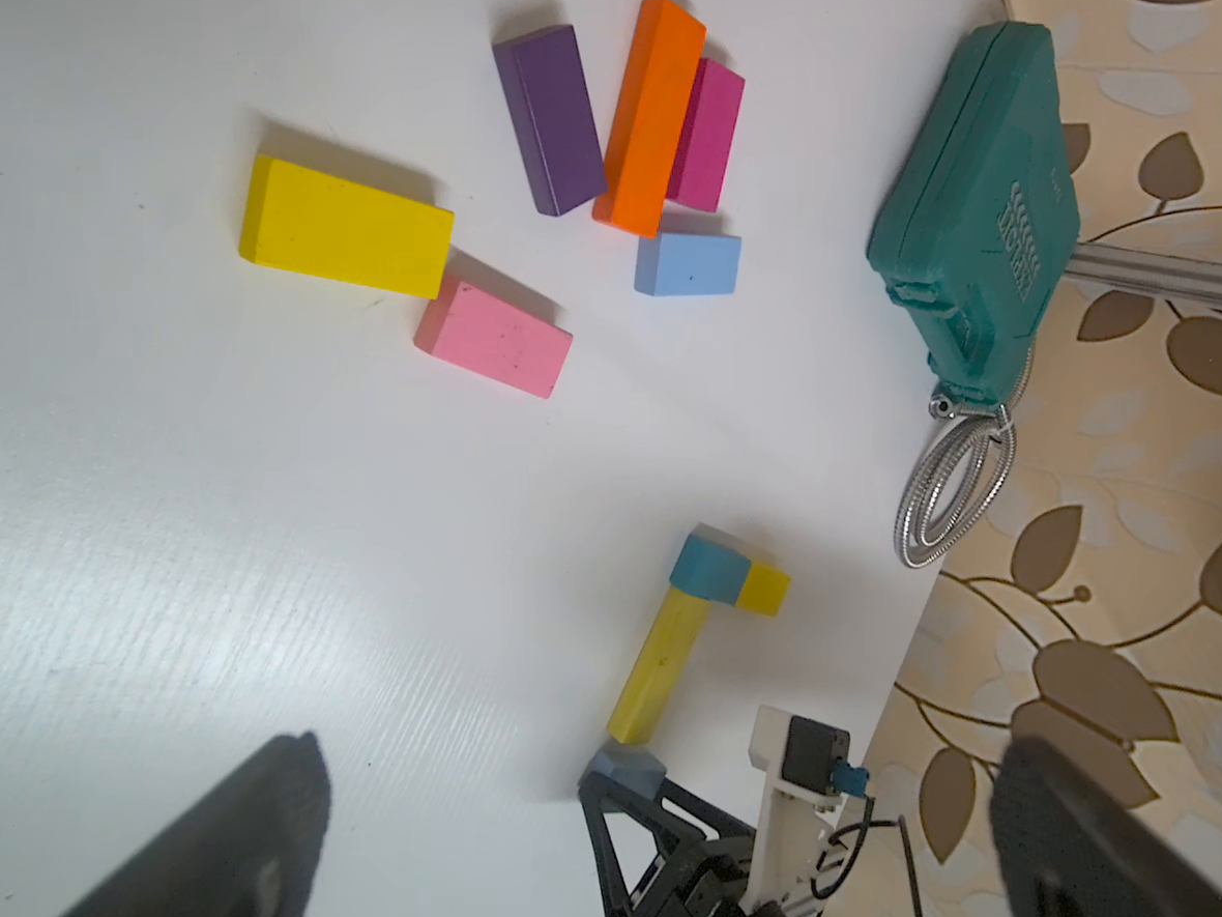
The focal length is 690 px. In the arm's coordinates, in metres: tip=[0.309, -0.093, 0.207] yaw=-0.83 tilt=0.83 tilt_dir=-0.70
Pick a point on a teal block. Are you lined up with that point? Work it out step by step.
Teal block: pixel (710, 570)
Going straight down, the gripper lands at: (213, 394)
Error right in the picture ≈ 0.225 m
Error up in the picture ≈ -0.170 m
Picture right, in the arm's axes = (cos(yaw), sin(yaw)) = (cos(-0.83), sin(-0.83)) = (0.675, -0.738)
Picture up, in the arm's axes = (-sin(yaw), cos(yaw)) = (0.738, 0.675)
Move = error right × picture right + error up × picture up = 0.225 × (0.675, -0.738) + (-0.170) × (0.738, 0.675) = (0.026, -0.281) m
Goal = tip + move = (0.309, -0.093) + (0.026, -0.281) = (0.335, -0.374) m
Length of the move = √(0.026² + (-0.281)²) = 0.282 m
Lined up (within 0.02 m)? 0.282 ≥ 0.02, so no
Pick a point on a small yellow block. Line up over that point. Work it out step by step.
Small yellow block: pixel (767, 591)
Going straight down, the gripper lands at: (213, 394)
Error right in the picture ≈ 0.286 m
Error up in the picture ≈ -0.218 m
Picture right, in the arm's axes = (cos(yaw), sin(yaw)) = (cos(-0.83), sin(-0.83)) = (0.675, -0.738)
Picture up, in the arm's axes = (-sin(yaw), cos(yaw)) = (0.738, 0.675)
Move = error right × picture right + error up × picture up = 0.286 × (0.675, -0.738) + (-0.218) × (0.738, 0.675) = (0.032, -0.358) m
Goal = tip + move = (0.309, -0.093) + (0.032, -0.358) = (0.341, -0.451) m
Length of the move = √(0.032² + (-0.358)²) = 0.359 m
Lined up to begin with (within 0.02 m)? 0.359 ≥ 0.02, so no
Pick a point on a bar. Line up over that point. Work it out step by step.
Bar: pixel (659, 665)
Going straight down, the gripper lands at: (213, 394)
Error right in the picture ≈ 0.184 m
Error up in the picture ≈ -0.214 m
Picture right, in the arm's axes = (cos(yaw), sin(yaw)) = (cos(-0.83), sin(-0.83)) = (0.675, -0.738)
Picture up, in the arm's axes = (-sin(yaw), cos(yaw)) = (0.738, 0.675)
Move = error right × picture right + error up × picture up = 0.184 × (0.675, -0.738) + (-0.214) × (0.738, 0.675) = (-0.034, -0.280) m
Goal = tip + move = (0.309, -0.093) + (-0.034, -0.280) = (0.275, -0.373) m
Length of the move = √((-0.034)² + (-0.280)²) = 0.282 m
Lined up to begin with (within 0.02 m)? 0.282 ≥ 0.02, so no
